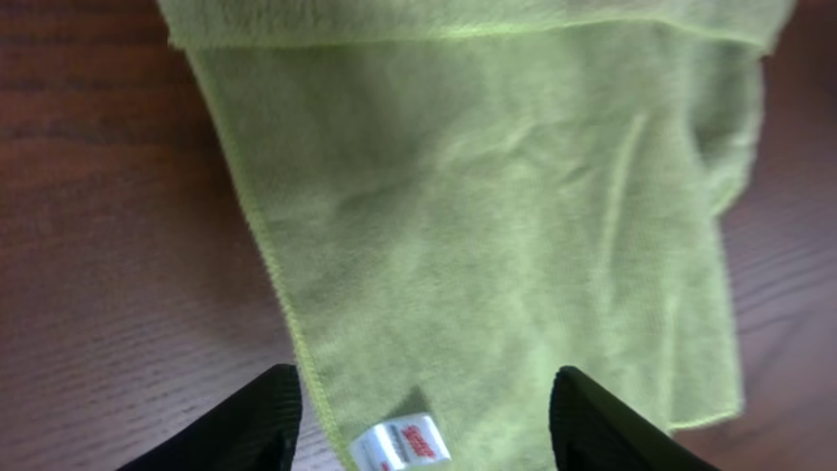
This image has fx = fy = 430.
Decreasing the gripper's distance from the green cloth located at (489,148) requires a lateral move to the right.
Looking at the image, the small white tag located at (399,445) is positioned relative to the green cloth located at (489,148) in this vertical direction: down.
